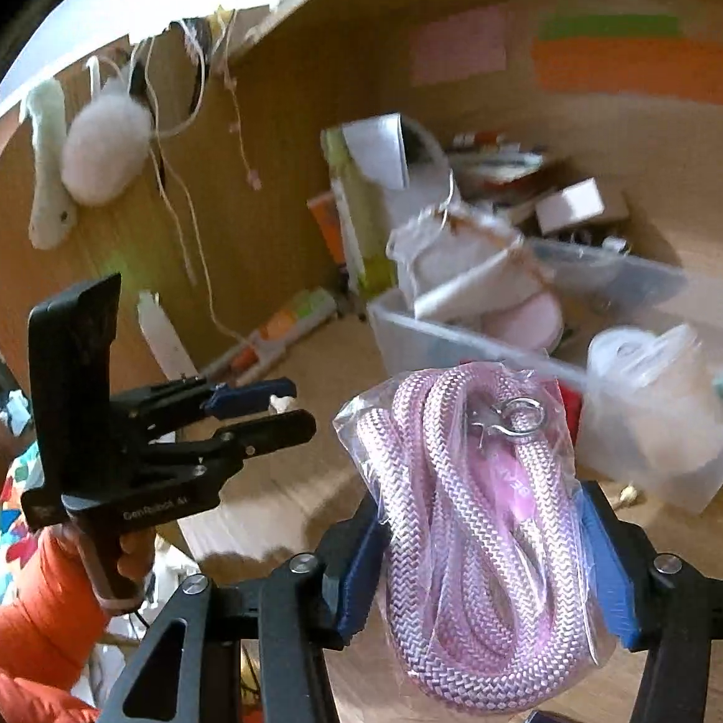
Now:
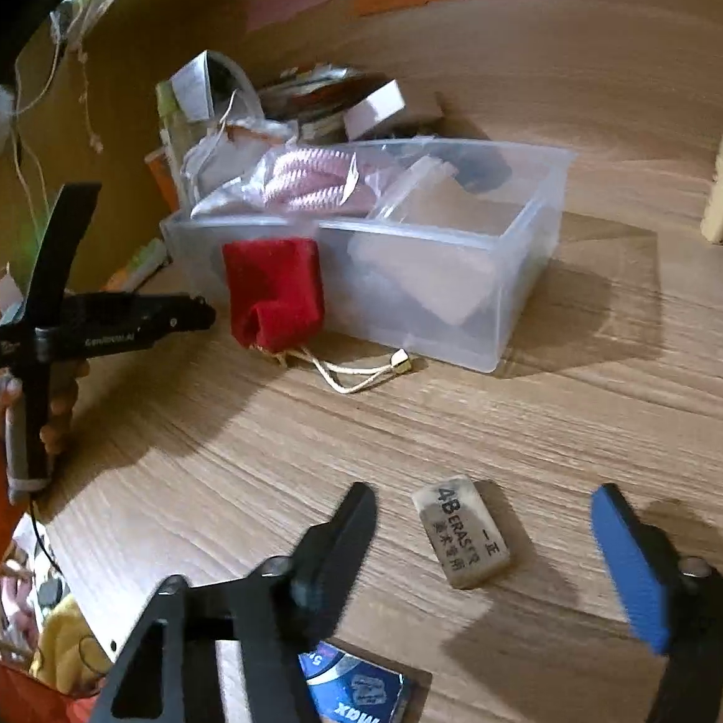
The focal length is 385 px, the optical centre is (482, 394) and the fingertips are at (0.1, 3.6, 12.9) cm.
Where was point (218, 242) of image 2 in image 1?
[440, 344]
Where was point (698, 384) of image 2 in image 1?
out of view
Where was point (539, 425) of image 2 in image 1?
out of view
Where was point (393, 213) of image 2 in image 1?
[647, 384]
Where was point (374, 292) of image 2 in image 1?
[609, 437]
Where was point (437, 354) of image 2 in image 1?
[654, 491]
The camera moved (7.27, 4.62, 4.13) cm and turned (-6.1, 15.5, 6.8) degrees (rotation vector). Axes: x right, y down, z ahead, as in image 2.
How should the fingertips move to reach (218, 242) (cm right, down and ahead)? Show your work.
Match in image 1: (440, 344)
Lens distortion: too large to triangulate
Depth ≈ 17.7 cm
Right of the camera ≈ -15.9 cm
Down from the camera ≈ -9.1 cm
Offset = (right, down, depth) - fingertips = (-15.9, -9.1, 17.7) - (0.1, 3.6, 12.9) = (-16.0, -12.7, 4.8) cm
Between the fingers? no
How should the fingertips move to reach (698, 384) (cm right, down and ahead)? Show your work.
Match in image 1: out of view, so can't triangulate
Depth ≈ 18.1 cm
Right of the camera ≈ 11.4 cm
Down from the camera ≈ -0.5 cm
Offset = (right, down, depth) - fingertips = (11.4, -0.5, 18.1) - (0.1, 3.6, 12.9) = (11.3, -4.1, 5.2) cm
Between the fingers? no
